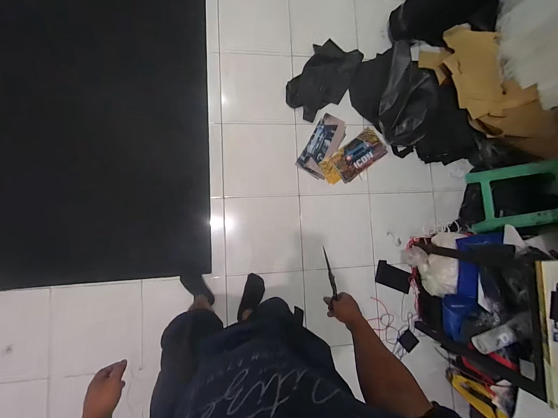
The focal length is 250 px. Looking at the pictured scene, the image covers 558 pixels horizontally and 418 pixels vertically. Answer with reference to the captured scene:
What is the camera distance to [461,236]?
1.33 metres

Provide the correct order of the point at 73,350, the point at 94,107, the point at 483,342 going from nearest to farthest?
1. the point at 483,342
2. the point at 73,350
3. the point at 94,107

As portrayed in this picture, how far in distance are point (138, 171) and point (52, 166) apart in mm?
540

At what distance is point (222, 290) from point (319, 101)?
1.15 metres

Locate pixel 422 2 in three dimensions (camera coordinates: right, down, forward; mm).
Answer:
(762, -1101, 1347)

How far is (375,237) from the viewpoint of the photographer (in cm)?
140.9

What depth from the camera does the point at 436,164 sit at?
1.50 meters

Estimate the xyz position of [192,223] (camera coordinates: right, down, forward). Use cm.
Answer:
(-45.0, 7.6, 132.4)

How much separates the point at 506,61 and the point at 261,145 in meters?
1.55

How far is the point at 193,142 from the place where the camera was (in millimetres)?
1333

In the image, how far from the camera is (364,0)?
5.018ft

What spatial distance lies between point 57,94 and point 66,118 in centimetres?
16.0

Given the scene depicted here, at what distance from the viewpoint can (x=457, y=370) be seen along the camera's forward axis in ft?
4.30

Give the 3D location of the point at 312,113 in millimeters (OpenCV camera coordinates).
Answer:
(184, -530, 1410)

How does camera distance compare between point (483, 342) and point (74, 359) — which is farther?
point (74, 359)

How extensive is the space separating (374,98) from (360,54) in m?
0.26

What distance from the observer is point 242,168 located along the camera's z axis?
137.0 centimetres

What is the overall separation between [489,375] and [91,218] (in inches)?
91.04

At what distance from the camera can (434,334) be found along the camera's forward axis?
131.5 centimetres

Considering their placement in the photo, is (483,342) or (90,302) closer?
(483,342)

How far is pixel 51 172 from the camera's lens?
1.61 meters

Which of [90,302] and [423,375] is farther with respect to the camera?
[423,375]

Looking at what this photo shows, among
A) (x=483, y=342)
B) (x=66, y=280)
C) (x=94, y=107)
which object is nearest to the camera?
(x=483, y=342)
